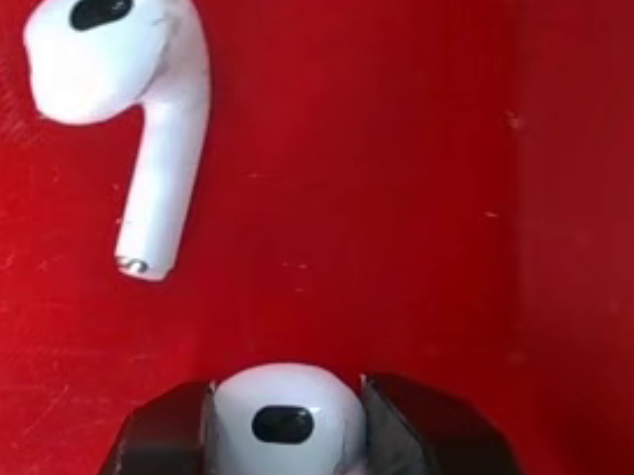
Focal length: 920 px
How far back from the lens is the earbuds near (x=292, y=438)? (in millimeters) Roughly 92 mm from the viewpoint.
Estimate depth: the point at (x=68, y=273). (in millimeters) About 108 mm.
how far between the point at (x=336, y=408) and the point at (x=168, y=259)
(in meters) About 0.03 m.
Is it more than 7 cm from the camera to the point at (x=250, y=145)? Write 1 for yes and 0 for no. 1
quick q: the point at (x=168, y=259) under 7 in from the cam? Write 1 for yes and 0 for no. 1
